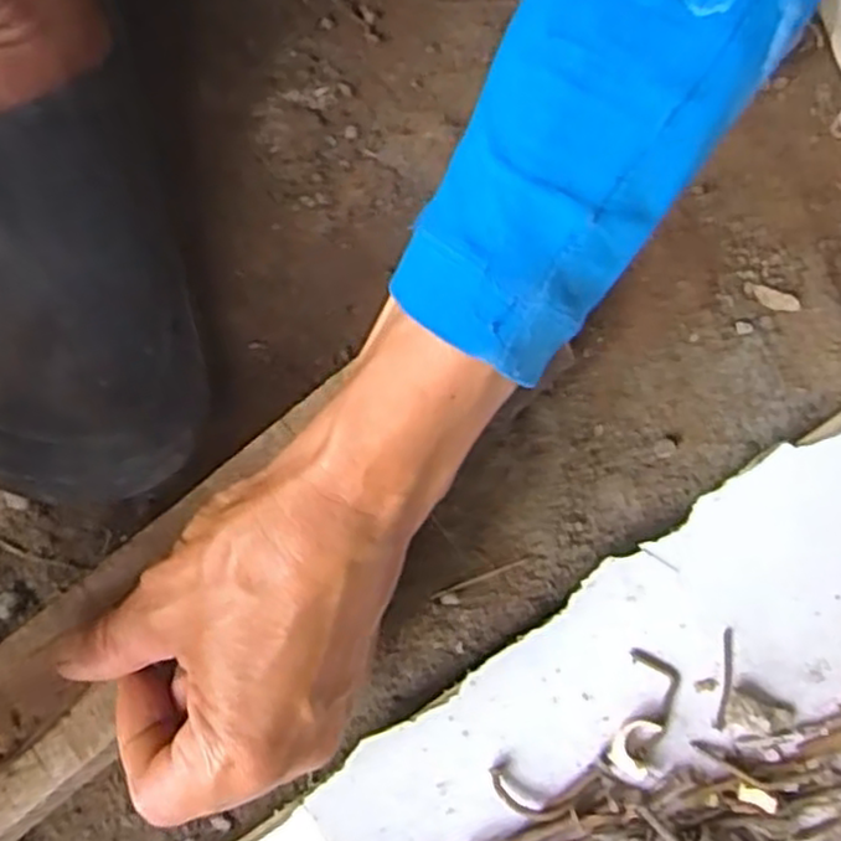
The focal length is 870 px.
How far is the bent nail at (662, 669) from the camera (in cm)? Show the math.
Edge pixels: (651, 653), (664, 729)
Physical size ≈ 3.0 cm
Size in pixels = sqrt((664 - 651)^2 + (729 - 653)^2) = 77 px
Distance = focal length * physical size / size in pixels = 870 * 3.0 / 77 = 33.9 cm
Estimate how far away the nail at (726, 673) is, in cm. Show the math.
Edge pixels: (730, 628), (720, 730)
Physical size ≈ 3.9 cm
Size in pixels = sqrt((730 - 720)^2 + (730 - 628)^2) = 102 px
Distance = focal length * physical size / size in pixels = 870 * 3.9 / 102 = 33.3 cm
